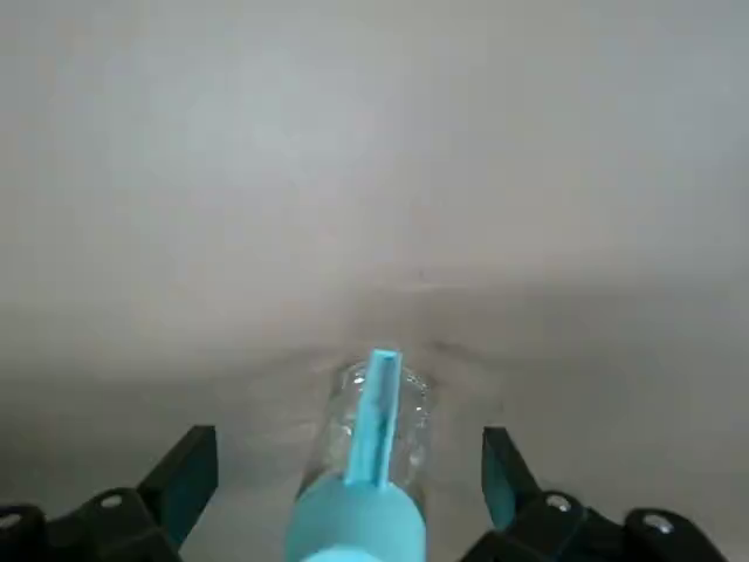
**What is the fingertip distance to the seasoning bottle seen at column 365, row 467?
(a) 0.073 m (b) 0.047 m (c) 0.112 m**
a

